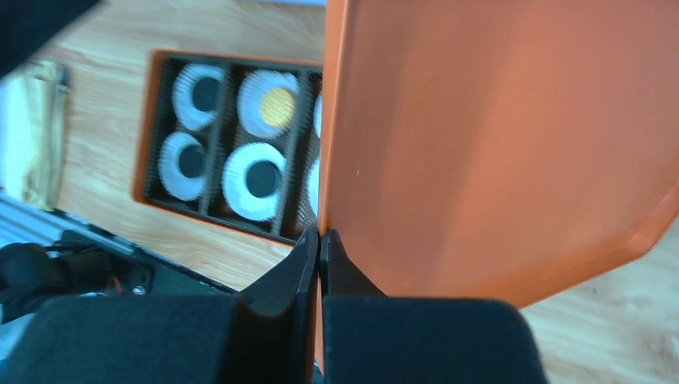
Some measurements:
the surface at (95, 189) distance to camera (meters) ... 0.55
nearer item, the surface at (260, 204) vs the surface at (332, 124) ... surface at (332, 124)
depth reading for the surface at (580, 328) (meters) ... 0.33
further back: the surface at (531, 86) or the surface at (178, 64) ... surface at (178, 64)
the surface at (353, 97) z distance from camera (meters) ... 0.13
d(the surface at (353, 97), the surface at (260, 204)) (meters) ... 0.32
